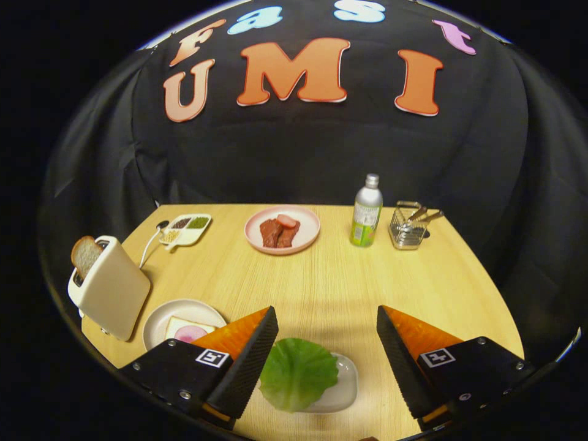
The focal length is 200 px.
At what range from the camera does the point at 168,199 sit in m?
0.98

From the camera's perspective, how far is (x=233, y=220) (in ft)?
2.08

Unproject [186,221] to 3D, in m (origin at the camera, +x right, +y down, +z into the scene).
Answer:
(-0.370, 0.000, 0.618)

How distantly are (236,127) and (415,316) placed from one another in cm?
80.8

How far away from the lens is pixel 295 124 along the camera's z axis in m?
0.59

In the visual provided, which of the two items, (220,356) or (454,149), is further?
(454,149)

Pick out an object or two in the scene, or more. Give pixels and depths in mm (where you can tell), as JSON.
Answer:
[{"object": "divided condiment dish", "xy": [186, 228], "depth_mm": 578}, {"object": "small white tray", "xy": [346, 386]}, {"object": "pink round slice", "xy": [190, 334], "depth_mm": 256}, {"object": "green-labelled bottle", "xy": [367, 211], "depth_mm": 399}, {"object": "green lettuce leaf", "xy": [297, 372]}, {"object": "cream toaster", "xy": [110, 288]}]

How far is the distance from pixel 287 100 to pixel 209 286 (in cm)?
63.4

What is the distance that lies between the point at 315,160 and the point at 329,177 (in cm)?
8.2

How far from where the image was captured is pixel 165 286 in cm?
38.4

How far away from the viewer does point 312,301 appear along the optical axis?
342 millimetres

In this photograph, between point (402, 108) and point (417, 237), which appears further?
point (402, 108)

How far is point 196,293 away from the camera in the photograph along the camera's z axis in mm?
371

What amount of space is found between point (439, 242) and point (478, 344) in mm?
499

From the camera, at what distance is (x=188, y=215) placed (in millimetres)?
653

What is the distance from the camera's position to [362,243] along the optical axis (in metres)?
0.45

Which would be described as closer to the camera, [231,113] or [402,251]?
[402,251]

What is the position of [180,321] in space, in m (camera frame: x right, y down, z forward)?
(-0.220, 0.204, 0.281)
